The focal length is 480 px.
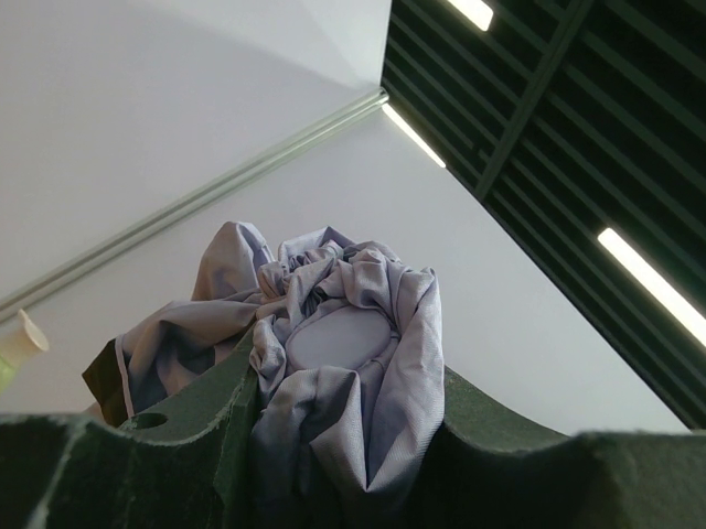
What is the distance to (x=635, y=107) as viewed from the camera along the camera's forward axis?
5.811 ft

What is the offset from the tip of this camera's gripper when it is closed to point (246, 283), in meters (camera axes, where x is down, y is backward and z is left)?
(-0.013, -0.004, 0.028)

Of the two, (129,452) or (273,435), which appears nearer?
(129,452)

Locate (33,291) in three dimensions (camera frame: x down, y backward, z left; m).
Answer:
(0.047, -0.805, 0.556)

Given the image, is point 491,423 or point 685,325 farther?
point 685,325

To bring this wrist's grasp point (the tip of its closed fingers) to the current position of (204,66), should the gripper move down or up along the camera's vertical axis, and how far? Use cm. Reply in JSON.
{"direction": "up", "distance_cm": 30.5}

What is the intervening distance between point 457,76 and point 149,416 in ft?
8.706

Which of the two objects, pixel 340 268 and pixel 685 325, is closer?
pixel 340 268

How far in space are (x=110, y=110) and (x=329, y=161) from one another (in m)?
0.425

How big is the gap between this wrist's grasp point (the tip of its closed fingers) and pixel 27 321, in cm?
64.4

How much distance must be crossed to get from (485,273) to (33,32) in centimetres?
74.4

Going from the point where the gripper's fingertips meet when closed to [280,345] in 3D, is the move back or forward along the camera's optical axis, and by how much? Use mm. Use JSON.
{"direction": "back", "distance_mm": 40}

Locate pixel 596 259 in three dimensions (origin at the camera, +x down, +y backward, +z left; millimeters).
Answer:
(-24, -2349, -1183)

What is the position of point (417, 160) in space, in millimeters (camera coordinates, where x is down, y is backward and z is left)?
(-210, -969, -129)

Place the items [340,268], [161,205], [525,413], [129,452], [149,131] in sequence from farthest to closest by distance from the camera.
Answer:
1. [161,205]
2. [525,413]
3. [149,131]
4. [340,268]
5. [129,452]

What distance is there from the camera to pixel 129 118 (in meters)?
0.668

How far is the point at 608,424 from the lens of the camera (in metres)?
0.769

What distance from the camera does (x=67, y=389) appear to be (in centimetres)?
76.5

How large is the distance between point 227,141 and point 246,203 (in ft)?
0.407

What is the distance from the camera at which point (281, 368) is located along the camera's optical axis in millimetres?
101

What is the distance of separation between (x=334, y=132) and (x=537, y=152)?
162.5 centimetres

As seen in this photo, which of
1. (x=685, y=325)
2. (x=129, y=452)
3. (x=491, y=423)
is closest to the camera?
(x=129, y=452)

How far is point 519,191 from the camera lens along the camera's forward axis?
8.448ft

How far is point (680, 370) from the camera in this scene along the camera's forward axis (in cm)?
223.6

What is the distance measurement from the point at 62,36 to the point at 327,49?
1.397 feet

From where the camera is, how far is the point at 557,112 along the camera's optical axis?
213.4cm

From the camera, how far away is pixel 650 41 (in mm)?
1586
